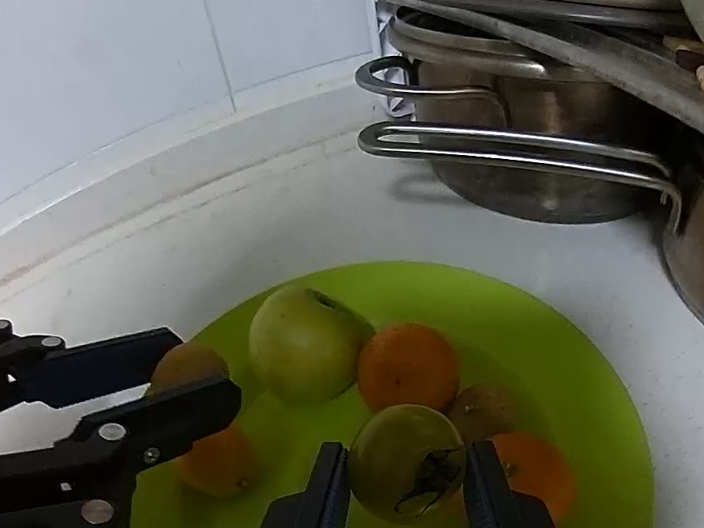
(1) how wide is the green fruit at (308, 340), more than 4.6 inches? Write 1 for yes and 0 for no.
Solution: 0
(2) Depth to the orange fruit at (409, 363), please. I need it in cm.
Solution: approximately 18.4 centimeters
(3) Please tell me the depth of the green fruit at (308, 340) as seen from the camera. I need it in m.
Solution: approximately 0.190 meters
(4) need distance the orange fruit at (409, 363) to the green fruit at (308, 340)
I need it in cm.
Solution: approximately 4.1 centimeters
